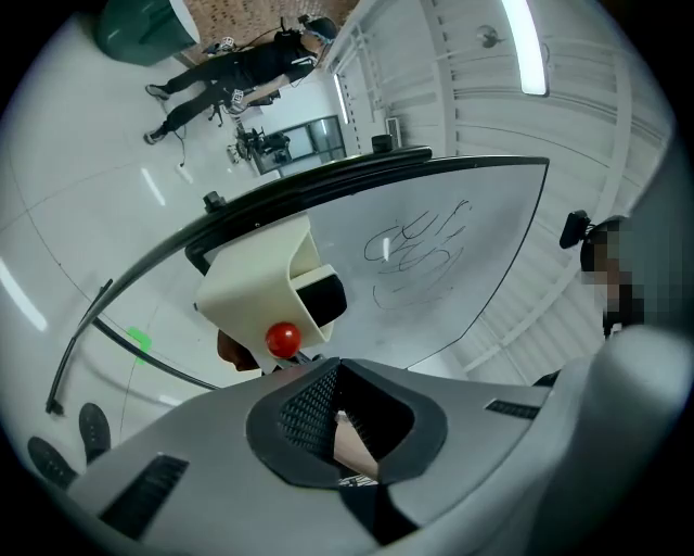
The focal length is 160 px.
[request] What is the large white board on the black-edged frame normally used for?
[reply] It is used for writing or drawing on with erasable markers.
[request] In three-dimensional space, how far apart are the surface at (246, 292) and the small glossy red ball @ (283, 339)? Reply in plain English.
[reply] The distance is about 46mm.
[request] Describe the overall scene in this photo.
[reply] A fisheye view shows a grey gripper with black pads in a bright room with a pale, shiny floor and a white ribbed ceiling. In front of it are a cream-coloured object, a round red item and a whiteboard with dark scribbles. A person in dark clothes stands in the background, and another person's pixelated face is at the right.
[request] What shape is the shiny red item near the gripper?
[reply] It is round, like a ball.
